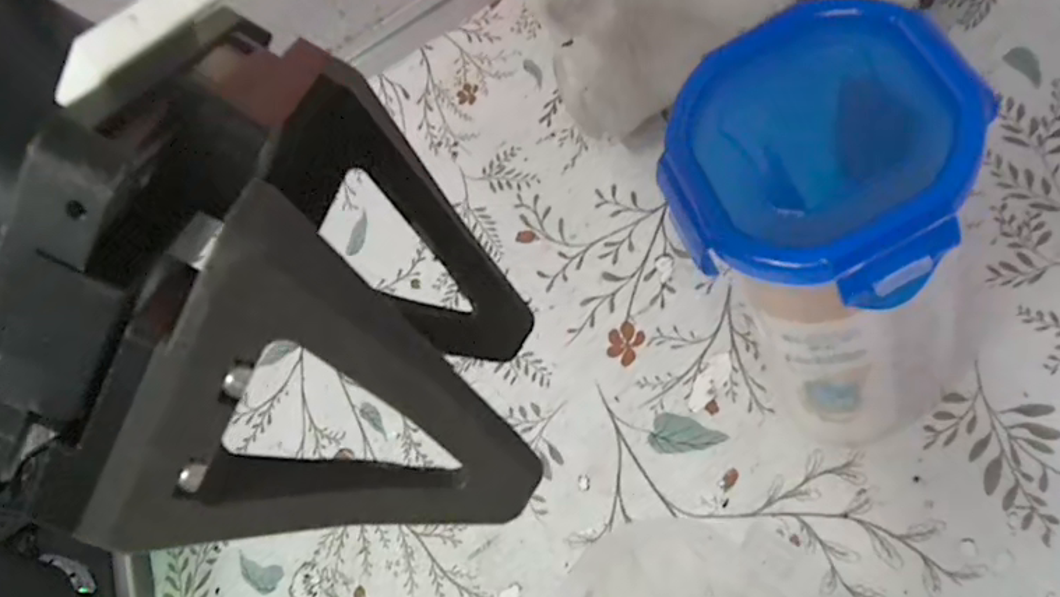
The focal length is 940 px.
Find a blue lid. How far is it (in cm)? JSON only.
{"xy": [828, 126], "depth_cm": 25.7}
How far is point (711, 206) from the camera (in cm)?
25.8
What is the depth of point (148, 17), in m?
0.156
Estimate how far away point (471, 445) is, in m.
0.181
